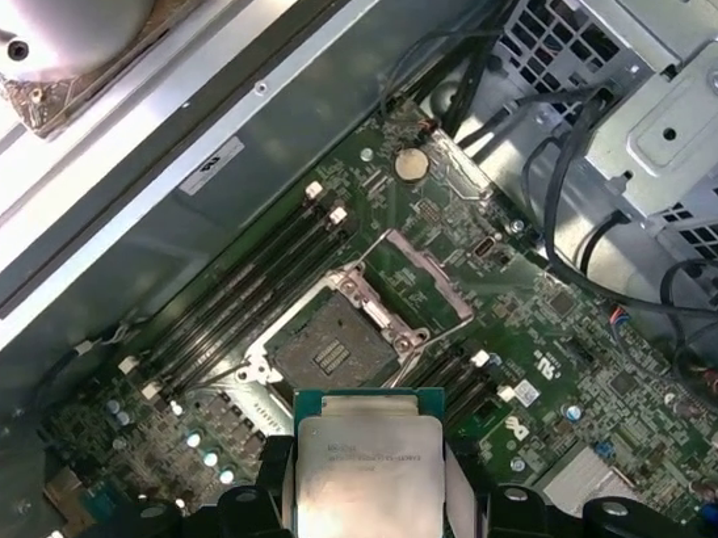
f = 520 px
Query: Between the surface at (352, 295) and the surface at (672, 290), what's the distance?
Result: 202 mm
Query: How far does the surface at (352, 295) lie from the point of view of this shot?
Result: 309 mm
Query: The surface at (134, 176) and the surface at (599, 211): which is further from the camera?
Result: the surface at (599, 211)
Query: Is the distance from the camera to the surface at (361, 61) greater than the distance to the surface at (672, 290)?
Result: no
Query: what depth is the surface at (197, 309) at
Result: 310 mm
